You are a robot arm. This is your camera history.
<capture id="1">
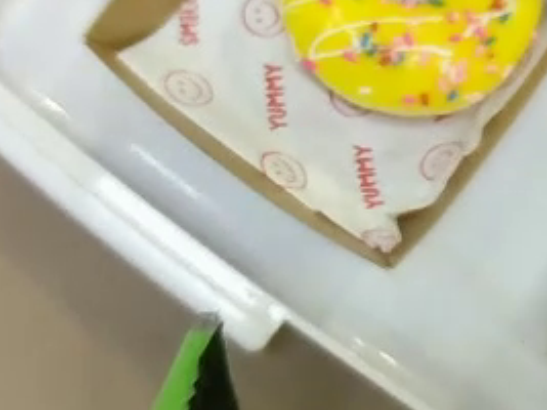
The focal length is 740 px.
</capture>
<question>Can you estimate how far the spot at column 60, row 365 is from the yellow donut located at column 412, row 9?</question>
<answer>0.181 m</answer>
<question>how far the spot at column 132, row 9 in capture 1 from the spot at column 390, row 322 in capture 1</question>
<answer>0.143 m</answer>
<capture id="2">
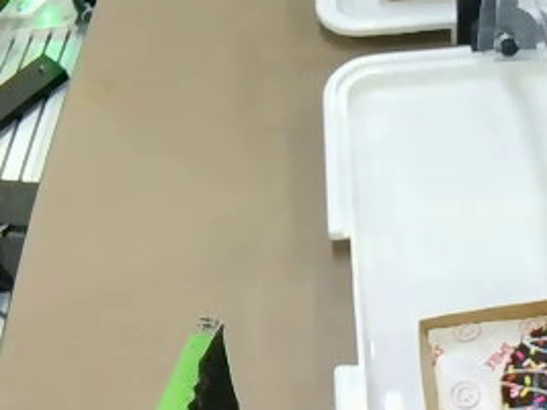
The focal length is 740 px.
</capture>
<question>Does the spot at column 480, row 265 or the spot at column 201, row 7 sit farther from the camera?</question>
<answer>the spot at column 201, row 7</answer>
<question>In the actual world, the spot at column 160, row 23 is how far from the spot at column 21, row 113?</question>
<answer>0.282 m</answer>
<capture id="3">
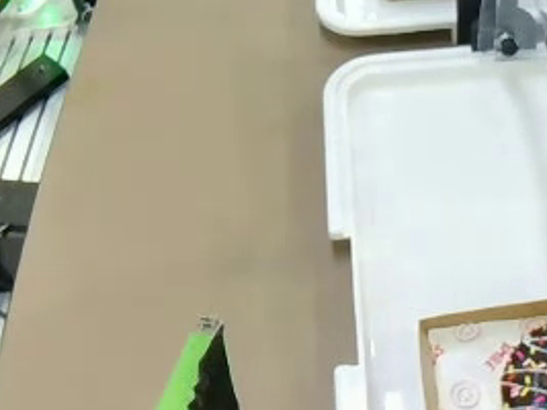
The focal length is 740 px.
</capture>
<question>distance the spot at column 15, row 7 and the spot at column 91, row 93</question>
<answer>0.410 m</answer>
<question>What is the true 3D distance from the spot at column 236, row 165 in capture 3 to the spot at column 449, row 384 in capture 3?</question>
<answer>0.252 m</answer>
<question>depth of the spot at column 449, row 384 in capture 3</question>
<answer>0.453 m</answer>
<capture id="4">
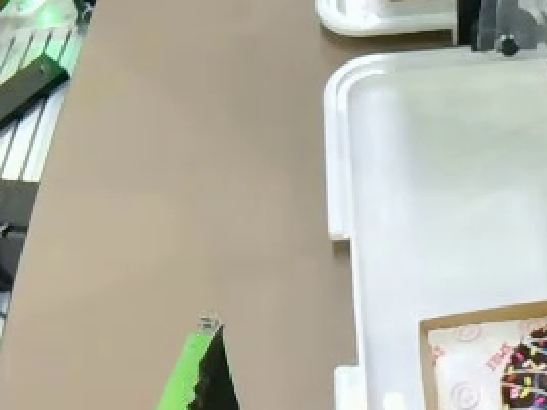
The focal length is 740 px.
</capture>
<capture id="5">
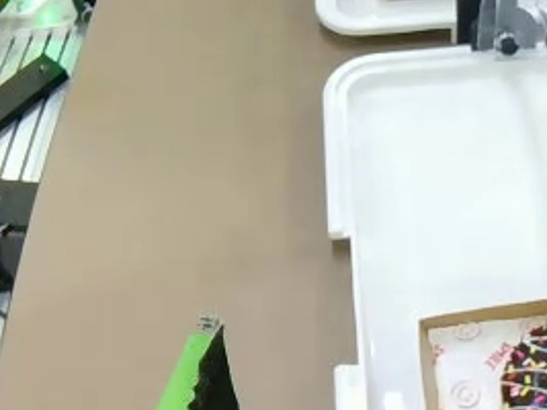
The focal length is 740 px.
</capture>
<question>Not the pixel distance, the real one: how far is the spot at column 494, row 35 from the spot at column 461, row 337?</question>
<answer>0.251 m</answer>
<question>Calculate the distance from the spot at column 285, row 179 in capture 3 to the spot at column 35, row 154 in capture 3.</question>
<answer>0.403 m</answer>
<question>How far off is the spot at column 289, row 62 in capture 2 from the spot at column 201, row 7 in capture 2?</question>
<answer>0.135 m</answer>
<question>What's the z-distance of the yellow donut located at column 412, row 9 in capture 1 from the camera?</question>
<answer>0.234 m</answer>
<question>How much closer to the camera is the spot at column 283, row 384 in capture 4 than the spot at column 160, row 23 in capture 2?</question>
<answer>0.249 m</answer>
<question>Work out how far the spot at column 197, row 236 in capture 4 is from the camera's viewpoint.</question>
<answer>0.568 m</answer>
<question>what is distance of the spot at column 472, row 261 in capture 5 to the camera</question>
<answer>0.504 m</answer>
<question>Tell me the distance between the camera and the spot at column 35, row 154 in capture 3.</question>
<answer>0.859 m</answer>
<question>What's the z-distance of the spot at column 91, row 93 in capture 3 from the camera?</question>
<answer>0.686 m</answer>
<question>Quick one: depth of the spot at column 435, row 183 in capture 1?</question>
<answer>0.261 m</answer>
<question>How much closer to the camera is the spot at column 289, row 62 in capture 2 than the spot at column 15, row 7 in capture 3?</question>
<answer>0.333 m</answer>
